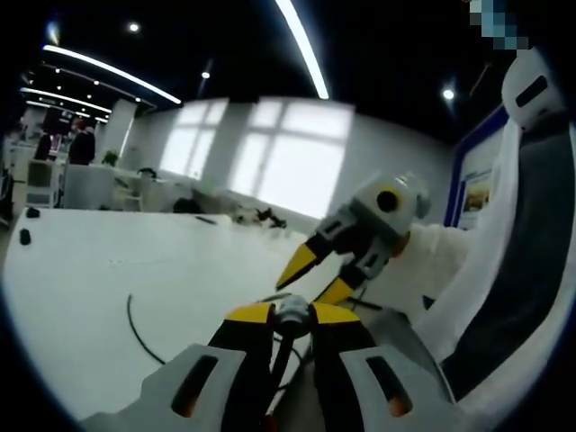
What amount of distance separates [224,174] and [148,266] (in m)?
2.519

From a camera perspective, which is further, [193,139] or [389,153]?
[193,139]

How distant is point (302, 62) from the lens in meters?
1.973

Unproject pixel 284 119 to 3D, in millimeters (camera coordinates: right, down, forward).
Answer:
(-77, -1435, 2541)

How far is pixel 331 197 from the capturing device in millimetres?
2355

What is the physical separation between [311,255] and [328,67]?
2658 mm

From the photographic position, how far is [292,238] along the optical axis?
5.610ft

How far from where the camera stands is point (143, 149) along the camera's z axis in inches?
135.47

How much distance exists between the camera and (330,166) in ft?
7.752

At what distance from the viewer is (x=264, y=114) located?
2630mm

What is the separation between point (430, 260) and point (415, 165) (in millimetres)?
2371

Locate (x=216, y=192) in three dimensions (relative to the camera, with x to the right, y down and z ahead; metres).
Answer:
(-1.162, -0.390, 2.832)

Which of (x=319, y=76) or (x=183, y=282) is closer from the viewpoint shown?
(x=183, y=282)

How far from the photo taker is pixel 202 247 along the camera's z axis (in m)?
0.852

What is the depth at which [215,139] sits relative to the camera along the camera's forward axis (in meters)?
2.864

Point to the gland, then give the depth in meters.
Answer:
(293, 305), 0.106 meters

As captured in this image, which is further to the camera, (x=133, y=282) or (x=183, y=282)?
(x=183, y=282)

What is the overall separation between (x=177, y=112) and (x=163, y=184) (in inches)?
82.46
